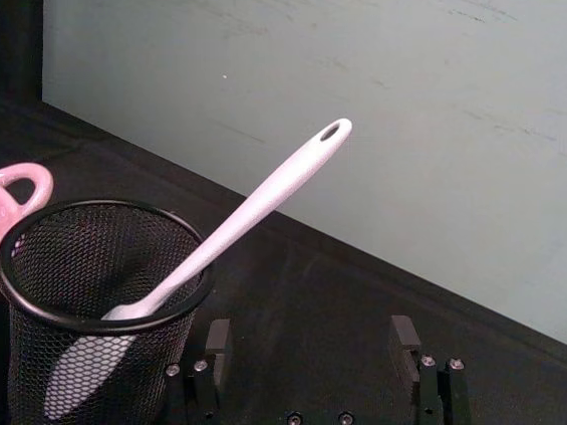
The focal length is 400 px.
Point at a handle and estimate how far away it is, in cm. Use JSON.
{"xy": [311, 156], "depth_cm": 17.1}
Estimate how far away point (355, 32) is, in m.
0.65
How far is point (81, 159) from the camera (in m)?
0.41
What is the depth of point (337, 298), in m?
0.35
